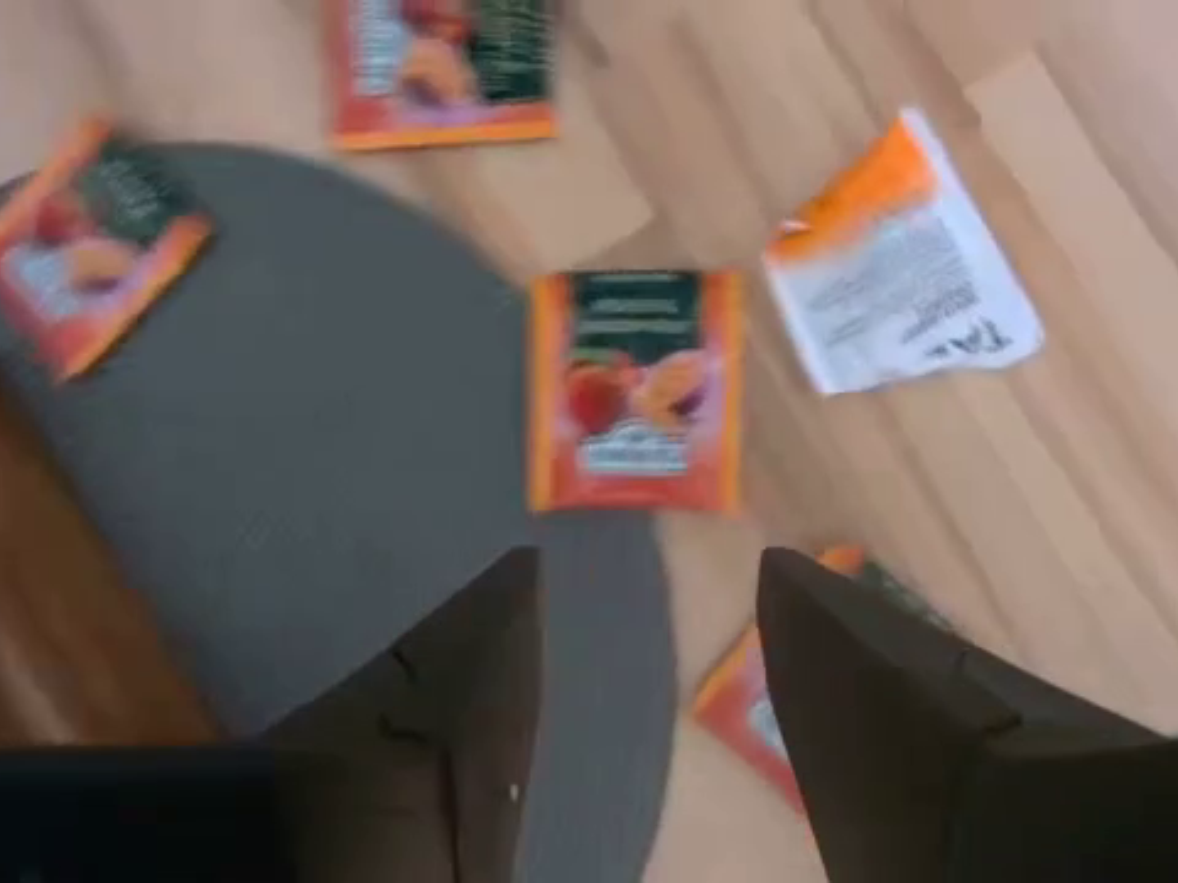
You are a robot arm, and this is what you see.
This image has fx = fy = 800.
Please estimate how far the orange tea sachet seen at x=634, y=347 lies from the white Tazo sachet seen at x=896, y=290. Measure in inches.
The distance is about 3.2 inches.
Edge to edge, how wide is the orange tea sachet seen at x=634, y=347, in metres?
About 0.066 metres.
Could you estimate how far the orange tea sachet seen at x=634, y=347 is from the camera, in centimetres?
About 25.2 centimetres.
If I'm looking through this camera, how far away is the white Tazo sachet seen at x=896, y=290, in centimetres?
It's 23.7 centimetres away.
